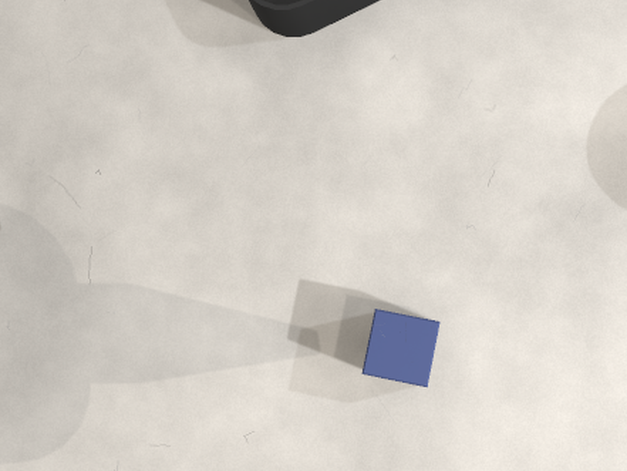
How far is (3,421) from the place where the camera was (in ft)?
1.042

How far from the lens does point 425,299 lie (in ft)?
0.975

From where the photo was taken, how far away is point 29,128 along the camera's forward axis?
0.336 m

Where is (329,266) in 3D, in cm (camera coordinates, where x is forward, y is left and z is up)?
(30.6, -0.7, -1.4)

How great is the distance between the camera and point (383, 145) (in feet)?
1.017

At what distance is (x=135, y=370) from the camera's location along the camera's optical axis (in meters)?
0.312

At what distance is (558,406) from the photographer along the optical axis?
11.11 inches

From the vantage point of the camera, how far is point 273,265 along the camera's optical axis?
1.015ft

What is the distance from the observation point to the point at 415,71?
0.313 metres

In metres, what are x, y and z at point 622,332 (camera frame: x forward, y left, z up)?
(0.283, -0.129, -0.040)

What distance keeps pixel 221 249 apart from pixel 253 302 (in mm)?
27

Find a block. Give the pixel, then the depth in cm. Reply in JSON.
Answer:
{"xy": [401, 347], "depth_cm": 27.0}
